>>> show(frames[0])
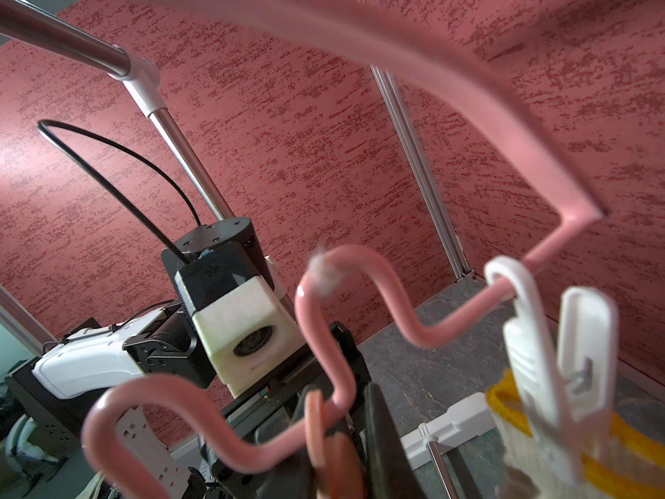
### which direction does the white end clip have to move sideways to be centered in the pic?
left

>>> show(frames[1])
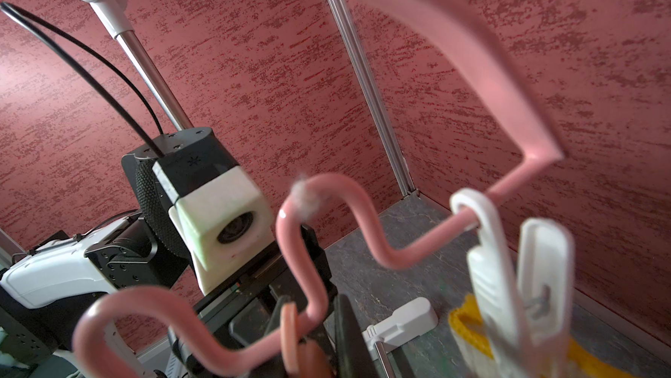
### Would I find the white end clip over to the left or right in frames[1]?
right

